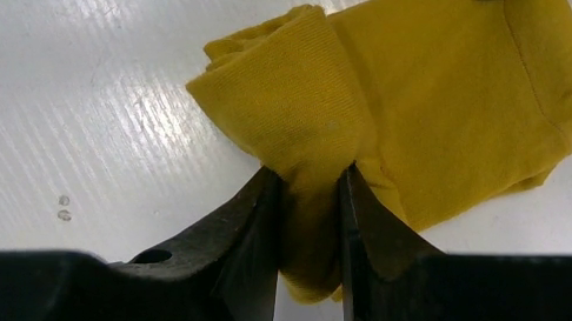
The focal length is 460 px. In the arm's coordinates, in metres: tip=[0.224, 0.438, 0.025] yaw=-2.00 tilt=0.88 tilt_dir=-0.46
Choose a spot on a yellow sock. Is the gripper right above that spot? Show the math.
Yellow sock: at (452, 93)
Where the gripper would land: (310, 172)
Error right in the picture ~ 0.049 m
Error up in the picture ~ 0.027 m
Picture right, in the arm's axes = (cos(yaw), sin(yaw)) = (cos(-2.00), sin(-2.00)) = (-0.416, -0.909)
Picture up, in the arm's axes = (-sin(yaw), cos(yaw)) = (0.909, -0.416)
Move = error right * picture right + error up * picture up = 0.049 * (-0.416, -0.909) + 0.027 * (0.909, -0.416) = (0.004, -0.056) m
Target = tip + move = (0.224, 0.438) + (0.004, -0.056) = (0.228, 0.382) m
Distance to move = sqrt(0.004**2 + (-0.056)**2) = 0.056 m
Lined up (within 0.02 m)? 0.056 >= 0.02, so no
